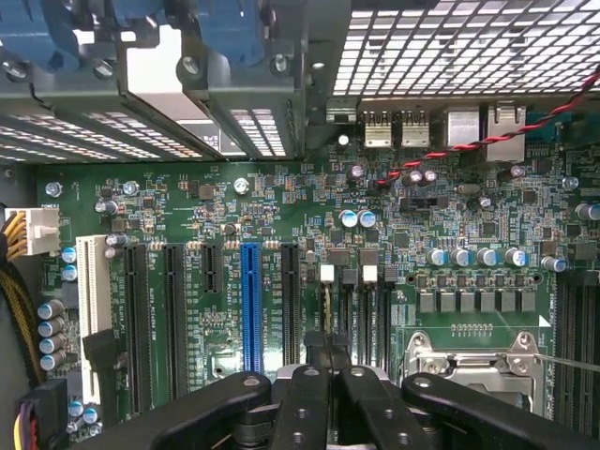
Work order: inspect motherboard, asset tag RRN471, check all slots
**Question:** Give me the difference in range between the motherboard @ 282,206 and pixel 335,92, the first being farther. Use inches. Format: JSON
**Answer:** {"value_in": 1.7}

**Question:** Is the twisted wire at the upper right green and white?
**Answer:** No, it's red and black.

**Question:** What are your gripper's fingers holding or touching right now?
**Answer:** The fingertips are closed together at a thin, upright piece by the slots, but I can't tell for sure whether they're gripping it.

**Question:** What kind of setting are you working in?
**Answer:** Inside an open computer case

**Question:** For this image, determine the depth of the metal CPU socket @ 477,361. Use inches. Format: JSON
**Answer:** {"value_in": 7.6}

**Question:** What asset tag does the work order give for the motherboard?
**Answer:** The work order gives the motherboard's asset tag as RRN471.

